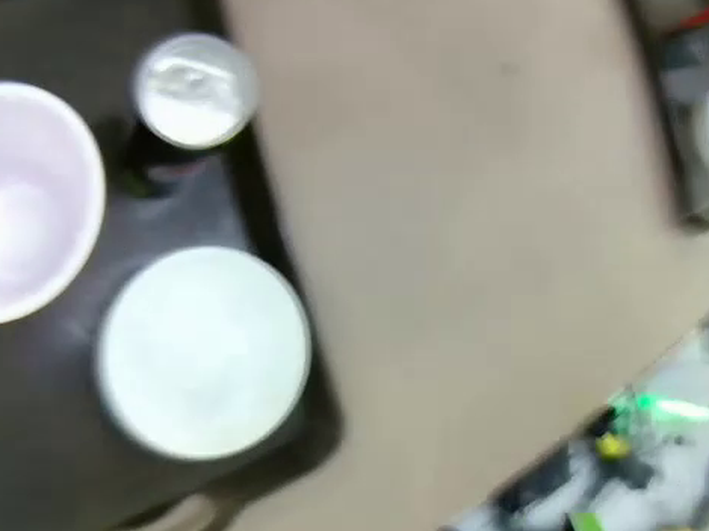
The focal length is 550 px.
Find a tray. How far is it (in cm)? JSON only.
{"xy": [35, 501], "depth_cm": 28.1}
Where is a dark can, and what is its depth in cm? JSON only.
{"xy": [194, 83], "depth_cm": 22.5}
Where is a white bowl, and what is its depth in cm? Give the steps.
Pixel: (203, 342)
Edges: (125, 431), (280, 276)
Span in pixels = sqrt((280 - 125)^2 + (431 - 276)^2) = 219 px
Real span: about 13.3 cm
Distance = focal length * real span / span in pixels = 550 * 13.3 / 219 = 33.4 cm
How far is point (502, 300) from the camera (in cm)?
47.8
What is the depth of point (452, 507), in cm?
45.6
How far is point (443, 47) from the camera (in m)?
0.422
